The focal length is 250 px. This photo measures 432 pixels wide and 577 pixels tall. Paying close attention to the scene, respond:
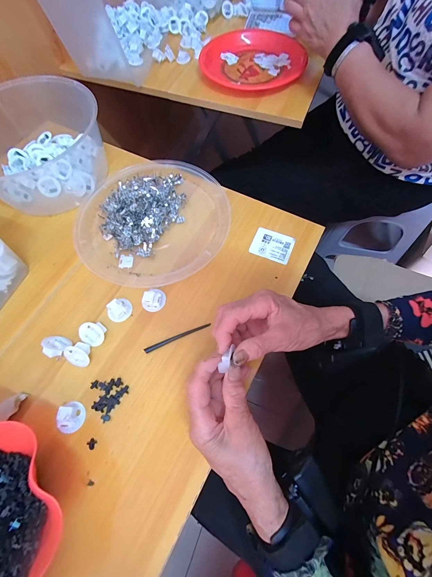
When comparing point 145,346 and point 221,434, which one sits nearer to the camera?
point 221,434

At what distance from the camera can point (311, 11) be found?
40.4 cm

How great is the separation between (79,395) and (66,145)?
1.377 feet

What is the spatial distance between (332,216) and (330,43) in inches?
12.89

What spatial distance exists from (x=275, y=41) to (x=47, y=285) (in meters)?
0.672

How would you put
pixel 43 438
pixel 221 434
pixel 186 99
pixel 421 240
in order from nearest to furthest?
pixel 221 434 < pixel 43 438 < pixel 186 99 < pixel 421 240

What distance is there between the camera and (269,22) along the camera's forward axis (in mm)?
583

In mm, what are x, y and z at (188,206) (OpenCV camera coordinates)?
(-44, -133, 415)

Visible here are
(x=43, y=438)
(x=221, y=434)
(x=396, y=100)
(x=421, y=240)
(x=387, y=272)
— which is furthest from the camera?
(x=421, y=240)

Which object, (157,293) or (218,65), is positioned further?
(218,65)

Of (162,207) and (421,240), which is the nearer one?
(162,207)

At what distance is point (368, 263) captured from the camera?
59.4 centimetres

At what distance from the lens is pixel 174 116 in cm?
80.8

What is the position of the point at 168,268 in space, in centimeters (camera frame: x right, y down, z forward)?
(-6.8, -2.9, 36.8)

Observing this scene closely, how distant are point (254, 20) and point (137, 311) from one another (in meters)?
0.718

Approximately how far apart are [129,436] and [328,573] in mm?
220

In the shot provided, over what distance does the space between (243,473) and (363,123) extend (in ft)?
1.780

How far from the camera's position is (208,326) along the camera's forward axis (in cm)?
33.4

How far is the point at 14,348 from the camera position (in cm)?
33.1

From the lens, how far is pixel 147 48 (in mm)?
560

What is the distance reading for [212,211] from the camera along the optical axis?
0.407 m

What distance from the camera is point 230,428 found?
0.230 metres

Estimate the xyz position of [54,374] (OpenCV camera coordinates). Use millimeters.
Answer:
(-200, 107, 315)
